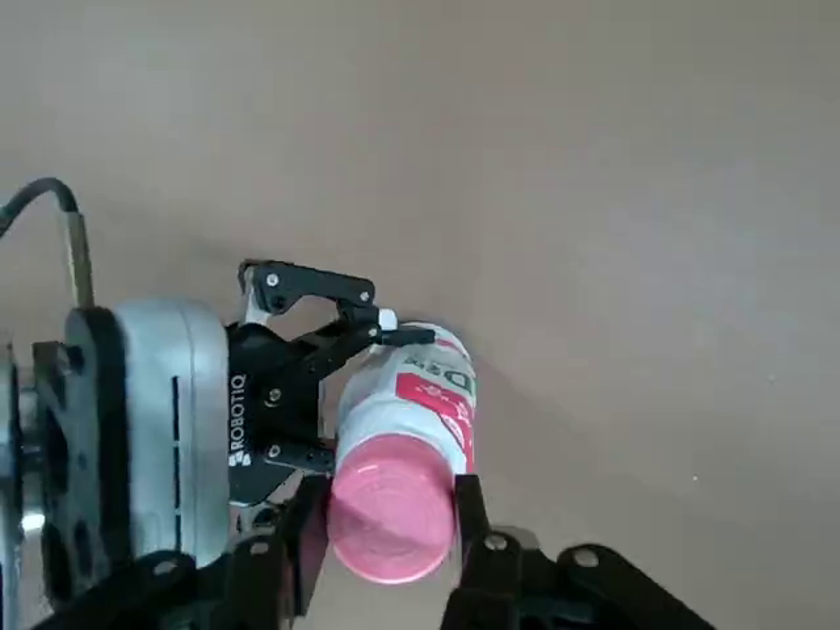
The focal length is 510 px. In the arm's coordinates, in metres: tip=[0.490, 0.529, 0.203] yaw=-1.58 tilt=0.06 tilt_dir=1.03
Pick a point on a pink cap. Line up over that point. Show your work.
Pink cap: at (391, 509)
Going straight down, the gripper lands at: (393, 495)
Error right in the image ~ 0.000 m
Error up in the image ~ 0.000 m
Image right, in the arm's axes = (cos(yaw), sin(yaw)) = (cos(-1.58), sin(-1.58)) = (-0.009, -1.000)
Image up, in the arm's axes = (-sin(yaw), cos(yaw)) = (1.000, -0.009)
Move = error right * image right + error up * image up = 0.000 * (-0.009, -1.000) + 0.000 * (1.000, -0.009) = (0.000, 0.000) m
New position = tip + move = (0.490, 0.529) + (0.000, 0.000) = (0.490, 0.529) m
Length of the move = sqrt(0.000**2 + 0.000**2) = 0.000 m
Lined up already (within 0.02 m)? 0.000 < 0.02, so yes
